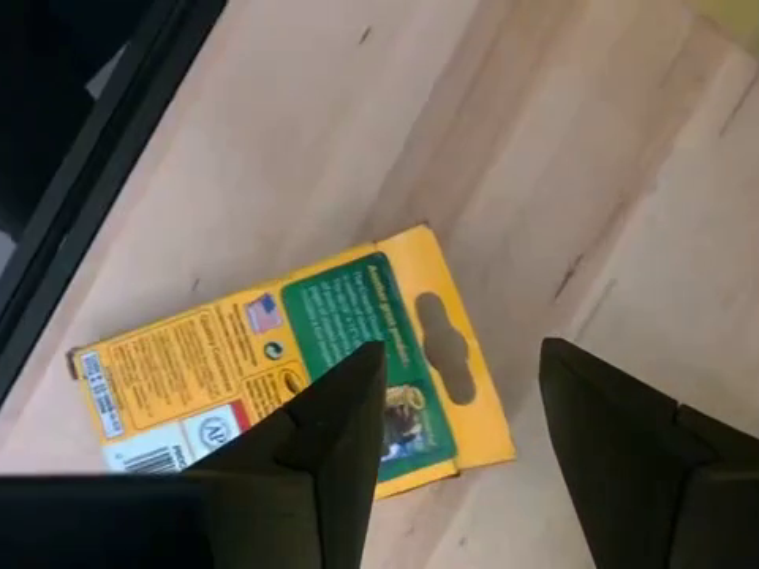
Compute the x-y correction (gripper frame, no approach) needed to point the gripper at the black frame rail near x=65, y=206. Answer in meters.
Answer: left by 0.125 m, then up by 0.023 m
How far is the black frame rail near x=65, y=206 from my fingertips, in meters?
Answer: 0.141 m
